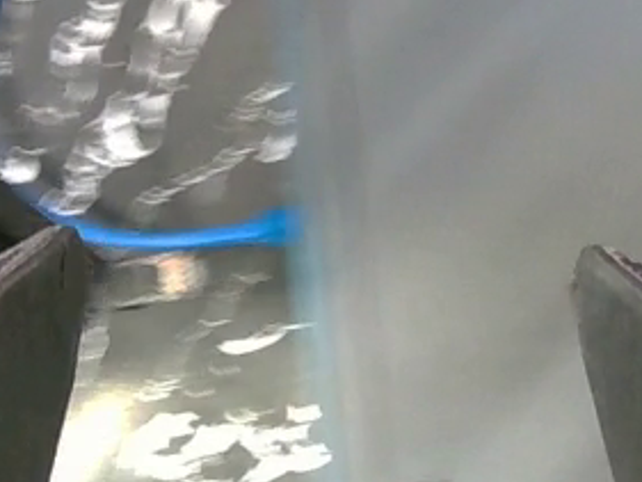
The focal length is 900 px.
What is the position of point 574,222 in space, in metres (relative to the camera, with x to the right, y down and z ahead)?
(0.060, -0.004, 0.210)

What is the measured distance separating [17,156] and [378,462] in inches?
9.60

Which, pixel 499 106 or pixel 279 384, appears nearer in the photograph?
pixel 499 106

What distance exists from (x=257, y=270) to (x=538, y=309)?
12.8 centimetres

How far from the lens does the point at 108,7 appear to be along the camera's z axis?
1.234 ft

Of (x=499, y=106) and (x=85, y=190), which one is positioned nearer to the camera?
(x=499, y=106)

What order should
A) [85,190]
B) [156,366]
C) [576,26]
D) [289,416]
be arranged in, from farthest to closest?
[85,190]
[156,366]
[289,416]
[576,26]

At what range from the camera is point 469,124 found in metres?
0.228

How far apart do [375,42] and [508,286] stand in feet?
0.255

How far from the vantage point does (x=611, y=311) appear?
130 mm

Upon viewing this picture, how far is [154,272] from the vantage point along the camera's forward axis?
34.8 centimetres

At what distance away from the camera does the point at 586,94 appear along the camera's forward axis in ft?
0.691

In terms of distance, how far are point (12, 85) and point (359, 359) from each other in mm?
249

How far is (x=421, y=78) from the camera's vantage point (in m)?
0.237

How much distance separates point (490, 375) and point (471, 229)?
0.036m

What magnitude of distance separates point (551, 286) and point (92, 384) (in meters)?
0.213

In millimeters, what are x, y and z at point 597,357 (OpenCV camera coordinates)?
(42, 17, 138)

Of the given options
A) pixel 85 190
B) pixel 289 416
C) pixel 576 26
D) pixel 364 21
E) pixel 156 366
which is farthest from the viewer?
pixel 85 190

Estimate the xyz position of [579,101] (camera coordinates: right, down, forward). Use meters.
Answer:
(0.062, -0.033, 0.212)

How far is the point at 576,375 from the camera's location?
0.208 meters

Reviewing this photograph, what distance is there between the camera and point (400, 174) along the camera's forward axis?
239 mm

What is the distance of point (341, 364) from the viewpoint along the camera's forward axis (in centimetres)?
24.5

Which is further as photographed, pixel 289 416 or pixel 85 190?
pixel 85 190
